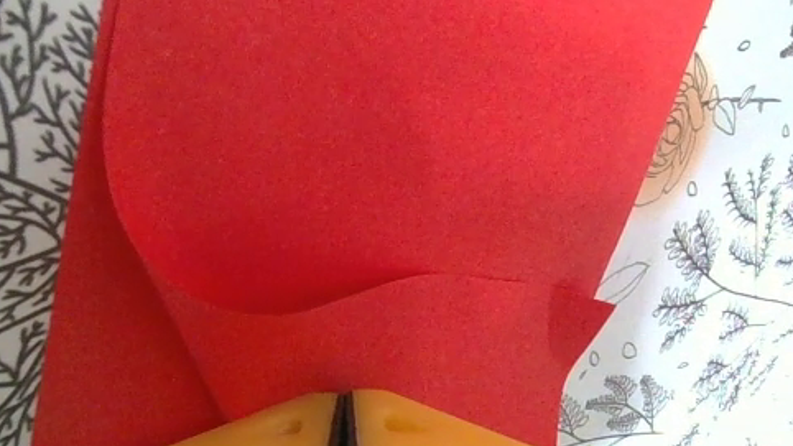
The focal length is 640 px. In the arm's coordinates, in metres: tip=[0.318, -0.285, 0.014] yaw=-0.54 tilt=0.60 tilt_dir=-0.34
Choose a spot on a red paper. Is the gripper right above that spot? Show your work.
Red paper: pixel (407, 15)
Spot straight below the gripper: (339, 414)
Error right in the image ≈ 0.010 m
Error up in the image ≈ 0.056 m
Image right, in the arm's axes = (cos(yaw), sin(yaw)) = (cos(-0.54), sin(-0.54)) = (0.858, -0.514)
Image up, in the arm's axes = (-sin(yaw), cos(yaw)) = (0.514, 0.858)
Move = error right × image right + error up × image up = 0.010 × (0.858, -0.514) + 0.056 × (0.514, 0.858) = (0.037, 0.043) m
New position = tip + move = (0.318, -0.285) + (0.037, 0.043) = (0.355, -0.242) m
Distance to move = √(0.037² + 0.043²) = 0.057 m
Lined up (within 0.02 m)? 0.057 ≥ 0.02, so no
